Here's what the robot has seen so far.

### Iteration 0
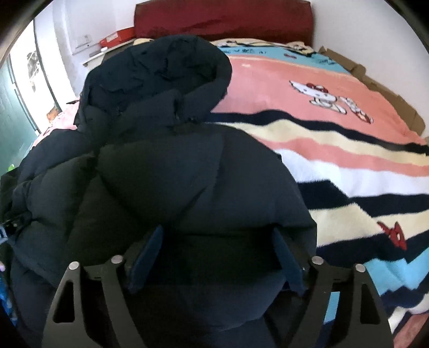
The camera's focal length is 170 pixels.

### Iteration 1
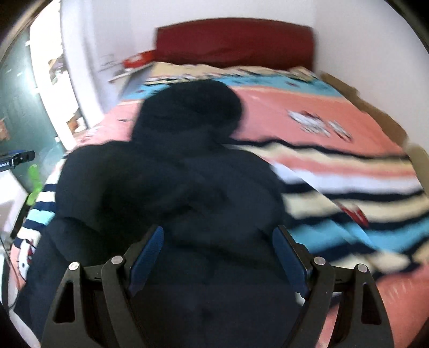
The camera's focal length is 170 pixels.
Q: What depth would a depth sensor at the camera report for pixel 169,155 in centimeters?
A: 35.6 cm.
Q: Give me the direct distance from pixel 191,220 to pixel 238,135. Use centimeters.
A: 32.5 cm.
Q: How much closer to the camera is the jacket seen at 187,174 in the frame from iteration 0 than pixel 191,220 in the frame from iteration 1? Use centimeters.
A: 10.7 cm.
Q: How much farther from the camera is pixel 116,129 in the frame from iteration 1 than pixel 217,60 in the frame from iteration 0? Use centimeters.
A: 31.0 cm.
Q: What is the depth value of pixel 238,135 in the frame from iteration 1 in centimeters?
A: 46.6 cm.
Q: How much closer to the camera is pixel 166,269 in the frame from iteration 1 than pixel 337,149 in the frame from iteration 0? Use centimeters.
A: 4.5 cm.
